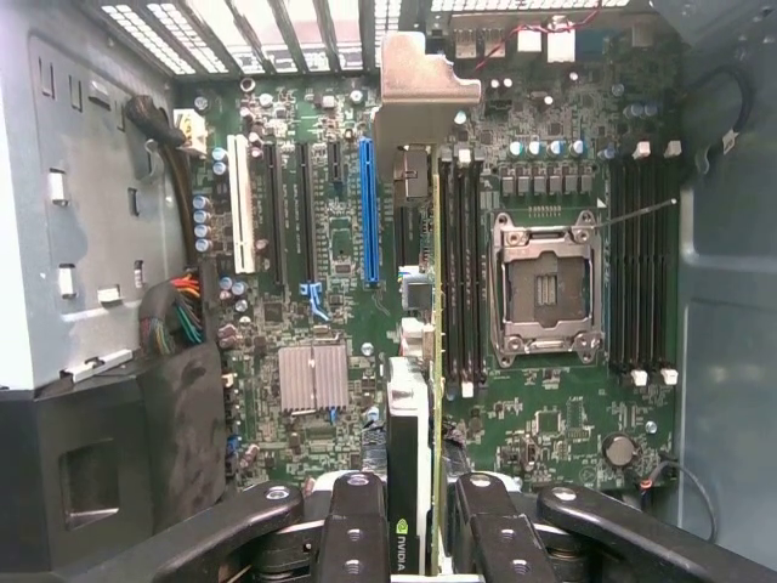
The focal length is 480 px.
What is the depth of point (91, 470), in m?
0.19
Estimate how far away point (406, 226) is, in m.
0.31
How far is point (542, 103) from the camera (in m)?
0.31
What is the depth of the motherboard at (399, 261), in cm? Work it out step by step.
True size ~ 30.5 cm
Endpoints: (216, 261), (675, 261)
Size in pixels = 675 - 216 = 459 px
Distance = focal length * true size / size in pixels = 480 * 30.5 / 459 = 31.9 cm
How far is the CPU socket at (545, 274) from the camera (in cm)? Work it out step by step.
True size ~ 8.3 cm
Endpoints: (545, 228), (547, 353)
Size in pixels = sqrt((547 - 545)**2 + (353 - 228)**2) = 125 px
Distance = focal length * true size / size in pixels = 480 * 8.3 / 125 = 31.9 cm
